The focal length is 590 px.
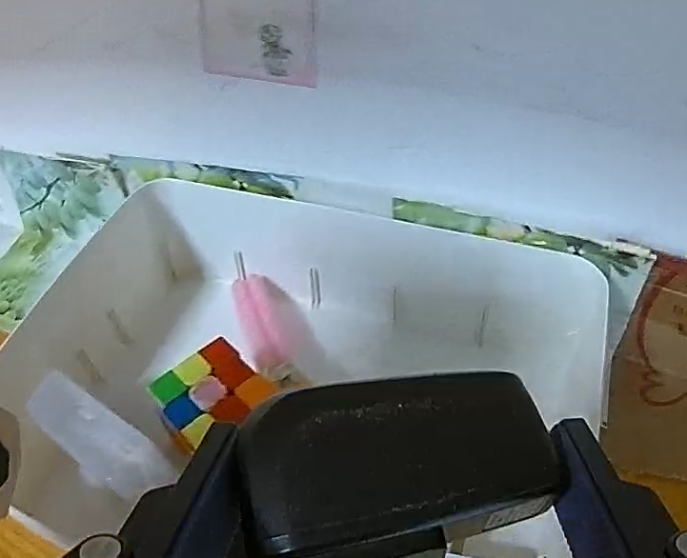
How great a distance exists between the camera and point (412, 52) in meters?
0.278

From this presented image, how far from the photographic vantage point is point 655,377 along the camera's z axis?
1.155 ft

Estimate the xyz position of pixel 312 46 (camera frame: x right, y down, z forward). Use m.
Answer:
(-0.018, -0.123, 0.295)

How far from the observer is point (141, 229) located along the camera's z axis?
1.306 ft

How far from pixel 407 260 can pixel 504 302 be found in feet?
0.216

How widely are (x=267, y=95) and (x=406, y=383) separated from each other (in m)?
0.257

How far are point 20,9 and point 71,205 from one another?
6.87 inches

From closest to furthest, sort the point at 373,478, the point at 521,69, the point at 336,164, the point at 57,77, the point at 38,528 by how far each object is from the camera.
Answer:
the point at 373,478
the point at 38,528
the point at 521,69
the point at 336,164
the point at 57,77

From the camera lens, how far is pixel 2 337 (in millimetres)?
417

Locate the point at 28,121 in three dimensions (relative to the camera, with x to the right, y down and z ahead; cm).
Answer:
(-25.4, -12.4, 40.9)

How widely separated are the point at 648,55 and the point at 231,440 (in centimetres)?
24.5

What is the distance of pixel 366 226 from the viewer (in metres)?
0.356

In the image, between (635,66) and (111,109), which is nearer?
(635,66)

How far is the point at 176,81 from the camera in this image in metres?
0.339

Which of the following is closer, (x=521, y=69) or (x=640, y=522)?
(x=640, y=522)

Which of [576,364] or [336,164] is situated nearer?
[576,364]

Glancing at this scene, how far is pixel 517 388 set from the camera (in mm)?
106

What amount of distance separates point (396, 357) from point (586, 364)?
0.438 feet

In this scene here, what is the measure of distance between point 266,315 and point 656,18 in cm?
29.2

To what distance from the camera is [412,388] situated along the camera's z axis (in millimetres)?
107

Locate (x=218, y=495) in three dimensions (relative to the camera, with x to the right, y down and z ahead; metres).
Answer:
(-0.022, 0.037, 0.095)

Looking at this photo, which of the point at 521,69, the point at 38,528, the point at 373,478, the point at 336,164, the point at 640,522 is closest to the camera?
the point at 640,522

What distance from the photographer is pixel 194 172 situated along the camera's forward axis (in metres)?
0.385
